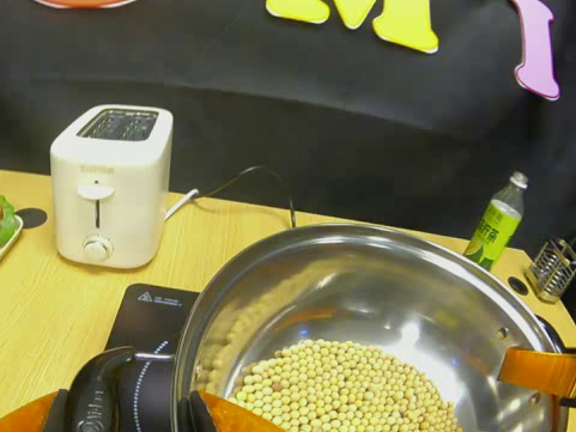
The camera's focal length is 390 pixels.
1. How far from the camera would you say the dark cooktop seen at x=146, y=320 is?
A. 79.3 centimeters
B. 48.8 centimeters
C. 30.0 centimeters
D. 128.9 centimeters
C. 30.0 centimeters
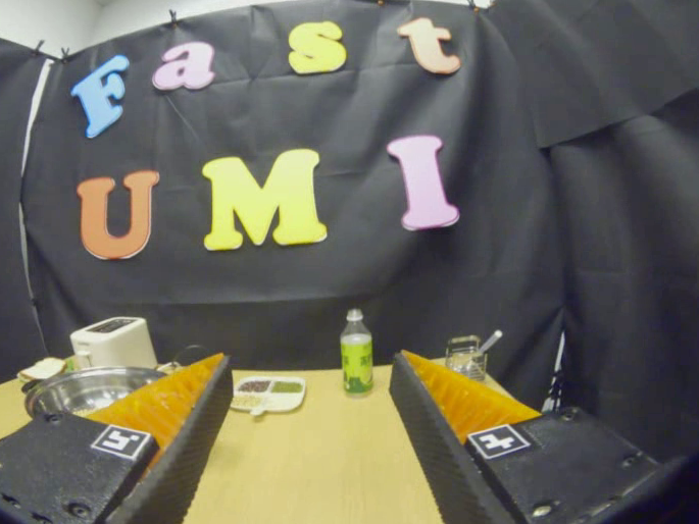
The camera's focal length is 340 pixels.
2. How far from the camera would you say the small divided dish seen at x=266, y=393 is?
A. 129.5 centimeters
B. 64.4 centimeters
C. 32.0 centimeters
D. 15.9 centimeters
B. 64.4 centimeters
